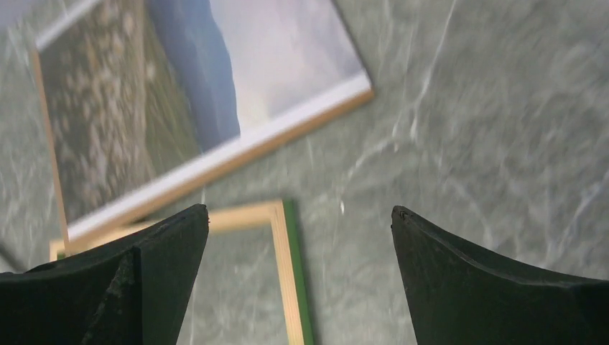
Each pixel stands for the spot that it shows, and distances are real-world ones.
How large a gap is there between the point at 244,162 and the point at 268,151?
0.026m

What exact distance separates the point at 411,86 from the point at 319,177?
4.48 inches

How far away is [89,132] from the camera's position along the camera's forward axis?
38.6 centimetres

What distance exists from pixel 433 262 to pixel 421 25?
238 mm

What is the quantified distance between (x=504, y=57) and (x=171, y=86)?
329 millimetres

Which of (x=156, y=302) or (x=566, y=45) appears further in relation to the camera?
(x=566, y=45)

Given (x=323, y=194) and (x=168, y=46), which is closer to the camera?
(x=323, y=194)

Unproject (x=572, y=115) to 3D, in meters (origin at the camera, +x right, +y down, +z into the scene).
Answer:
(0.194, -0.041, 0.228)

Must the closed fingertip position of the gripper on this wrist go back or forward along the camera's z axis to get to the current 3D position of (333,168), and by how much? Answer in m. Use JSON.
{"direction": "forward", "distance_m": 0.140}

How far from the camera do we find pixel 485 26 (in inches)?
9.89

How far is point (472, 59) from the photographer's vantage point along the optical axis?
25.3 cm

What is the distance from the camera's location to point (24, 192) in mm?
447

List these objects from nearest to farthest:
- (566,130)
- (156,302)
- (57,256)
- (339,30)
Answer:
(156,302)
(566,130)
(339,30)
(57,256)

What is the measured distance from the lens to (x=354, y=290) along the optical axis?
27.6 centimetres

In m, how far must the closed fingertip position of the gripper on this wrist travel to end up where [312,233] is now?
0.148

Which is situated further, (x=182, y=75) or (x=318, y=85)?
(x=182, y=75)

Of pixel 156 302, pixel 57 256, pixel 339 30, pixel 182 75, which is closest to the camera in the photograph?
pixel 156 302

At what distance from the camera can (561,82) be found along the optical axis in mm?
231

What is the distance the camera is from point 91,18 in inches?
16.00

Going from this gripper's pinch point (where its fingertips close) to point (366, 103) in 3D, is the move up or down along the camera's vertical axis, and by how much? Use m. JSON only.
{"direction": "up", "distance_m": 0.080}

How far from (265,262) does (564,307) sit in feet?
0.922

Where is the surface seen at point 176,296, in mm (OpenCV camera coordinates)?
(-49, 46, 114)

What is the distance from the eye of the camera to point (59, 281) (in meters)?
0.062

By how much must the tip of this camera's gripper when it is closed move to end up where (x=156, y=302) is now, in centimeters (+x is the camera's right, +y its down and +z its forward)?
(-4.4, 2.4, -5.0)

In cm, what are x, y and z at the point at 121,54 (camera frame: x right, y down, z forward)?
(-23.4, -14.5, 38.3)

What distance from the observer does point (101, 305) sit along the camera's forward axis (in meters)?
0.074

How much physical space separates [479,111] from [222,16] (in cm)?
27.3
